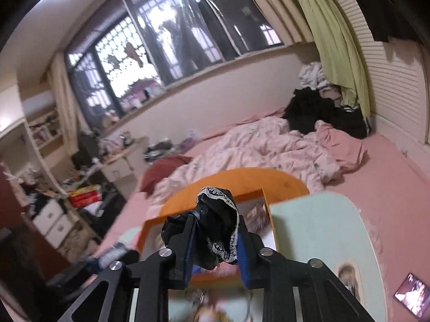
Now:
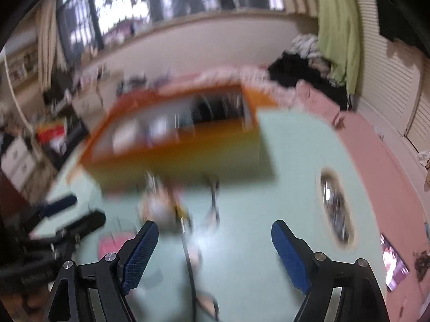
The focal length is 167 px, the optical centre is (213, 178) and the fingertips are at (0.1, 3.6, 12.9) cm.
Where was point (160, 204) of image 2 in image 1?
[207, 318]
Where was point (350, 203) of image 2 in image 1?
[363, 294]
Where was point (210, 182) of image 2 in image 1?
[245, 294]
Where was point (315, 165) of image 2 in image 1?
[334, 258]
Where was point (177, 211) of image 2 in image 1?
[221, 320]
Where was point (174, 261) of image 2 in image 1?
out of view
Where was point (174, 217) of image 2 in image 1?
out of view
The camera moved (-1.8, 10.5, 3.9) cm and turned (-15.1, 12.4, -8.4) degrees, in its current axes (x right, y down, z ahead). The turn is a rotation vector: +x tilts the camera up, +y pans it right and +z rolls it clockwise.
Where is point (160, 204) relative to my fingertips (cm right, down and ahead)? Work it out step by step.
Match in image 1: (207, 318)
Lens distortion: too large to triangulate
Estimated depth ≈ 15.0 cm
Right of the camera ≈ -5.0 cm
Down from the camera ≈ 2.5 cm
Offset = (right, down, depth) - fingertips = (-5.0, 2.5, 15.0) - (0.1, 3.6, 12.9) = (-5.1, -1.1, 2.1) cm
Would closing now pinch that exact spot? no
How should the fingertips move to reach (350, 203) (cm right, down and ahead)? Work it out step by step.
Match in image 1: (363, 294)
Lens distortion: too large to triangulate
Estimated depth ≈ 14.2 cm
Right of the camera ≈ 15.7 cm
Down from the camera ≈ 2.9 cm
Offset = (right, down, depth) - fingertips = (15.7, 2.9, 14.2) - (0.1, 3.6, 12.9) = (15.6, -0.7, 1.3) cm
Would closing now pinch that exact spot? no
